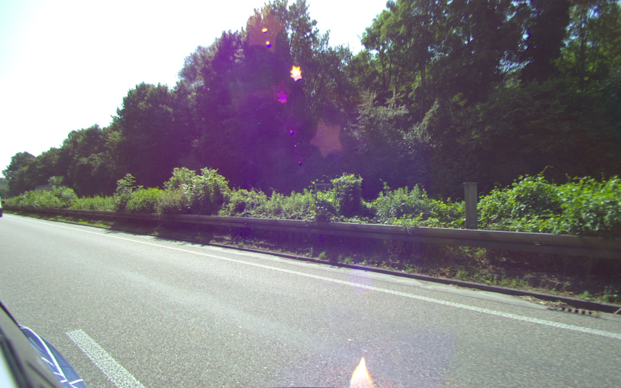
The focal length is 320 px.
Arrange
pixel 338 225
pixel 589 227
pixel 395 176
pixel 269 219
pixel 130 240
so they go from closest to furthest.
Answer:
pixel 589 227 → pixel 338 225 → pixel 269 219 → pixel 130 240 → pixel 395 176

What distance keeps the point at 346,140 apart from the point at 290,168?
6.33 meters

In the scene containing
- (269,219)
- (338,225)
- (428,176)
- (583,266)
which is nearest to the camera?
(583,266)

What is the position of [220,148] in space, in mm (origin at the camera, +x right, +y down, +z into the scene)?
(-9638, -4893, 36314)

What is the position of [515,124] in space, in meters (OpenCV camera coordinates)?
(12.06, -3.83, 18.56)

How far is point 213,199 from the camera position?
12.0 metres

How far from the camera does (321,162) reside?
97.5ft

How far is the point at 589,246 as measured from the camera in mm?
4661

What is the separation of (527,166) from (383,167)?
9.37 m

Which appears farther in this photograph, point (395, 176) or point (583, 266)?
point (395, 176)

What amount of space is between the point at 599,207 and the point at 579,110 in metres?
18.4

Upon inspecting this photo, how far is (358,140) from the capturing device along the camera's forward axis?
27.0m

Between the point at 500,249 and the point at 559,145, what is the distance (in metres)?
16.3

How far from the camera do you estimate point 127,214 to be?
1586 cm

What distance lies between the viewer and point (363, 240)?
793 centimetres

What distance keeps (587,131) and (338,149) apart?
1684 cm

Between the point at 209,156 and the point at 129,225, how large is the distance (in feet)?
70.6

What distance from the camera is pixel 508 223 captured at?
5.93m

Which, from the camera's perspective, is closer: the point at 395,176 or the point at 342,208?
the point at 342,208

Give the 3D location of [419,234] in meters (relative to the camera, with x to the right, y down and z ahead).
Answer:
(2.23, 0.79, 6.28)

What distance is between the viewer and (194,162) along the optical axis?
1805 inches

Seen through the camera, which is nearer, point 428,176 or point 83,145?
point 428,176

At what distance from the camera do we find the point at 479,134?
19253 mm
